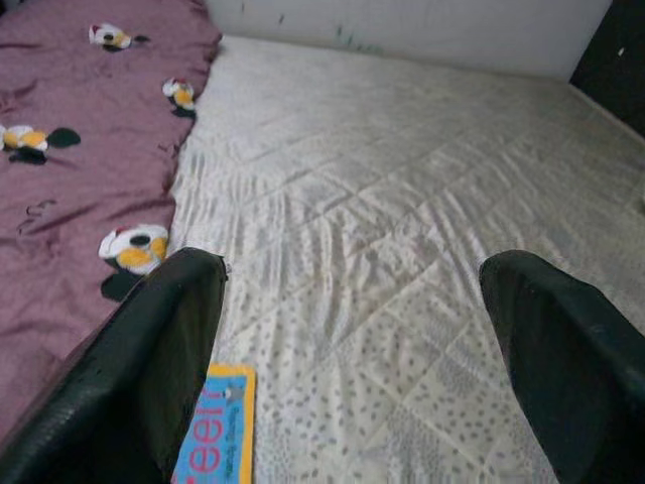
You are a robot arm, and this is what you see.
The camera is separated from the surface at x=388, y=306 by 0.560 metres.
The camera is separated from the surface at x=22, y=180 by 0.605 metres.
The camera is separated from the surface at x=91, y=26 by 0.988 metres.
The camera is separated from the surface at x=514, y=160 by 0.945 metres.
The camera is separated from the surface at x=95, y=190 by 0.604 metres.
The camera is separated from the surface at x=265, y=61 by 1.153 metres.
